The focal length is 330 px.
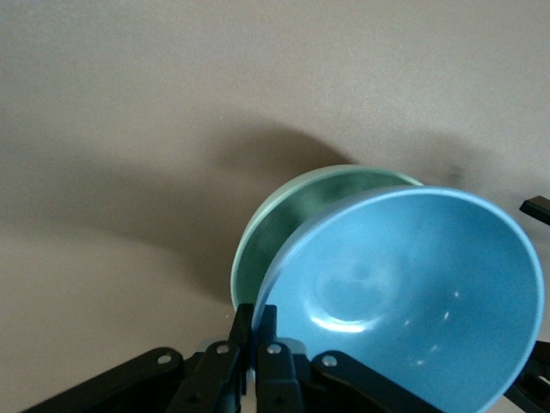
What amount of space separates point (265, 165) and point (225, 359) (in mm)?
131

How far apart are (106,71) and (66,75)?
21mm

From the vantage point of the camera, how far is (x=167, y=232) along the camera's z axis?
0.734 feet

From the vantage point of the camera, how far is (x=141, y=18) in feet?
0.578

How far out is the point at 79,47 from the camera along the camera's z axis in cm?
17.7

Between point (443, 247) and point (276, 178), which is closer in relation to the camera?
point (443, 247)

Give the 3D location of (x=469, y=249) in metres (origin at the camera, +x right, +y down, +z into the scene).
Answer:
(0.093, 0.019, 0.160)

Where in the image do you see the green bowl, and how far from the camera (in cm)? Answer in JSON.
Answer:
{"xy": [284, 223], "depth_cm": 20.0}

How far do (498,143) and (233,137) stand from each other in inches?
7.35

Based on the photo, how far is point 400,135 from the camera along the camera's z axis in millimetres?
222

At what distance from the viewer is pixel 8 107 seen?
18.3 cm

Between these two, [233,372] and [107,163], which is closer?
[233,372]

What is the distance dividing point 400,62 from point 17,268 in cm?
28.0

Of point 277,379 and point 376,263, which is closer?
point 277,379

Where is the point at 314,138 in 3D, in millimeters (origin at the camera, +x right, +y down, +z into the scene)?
(23, -46, 214)

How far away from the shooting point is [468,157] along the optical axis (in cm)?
23.5

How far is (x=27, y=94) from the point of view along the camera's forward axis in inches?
7.15

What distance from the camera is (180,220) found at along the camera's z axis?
22.2 centimetres
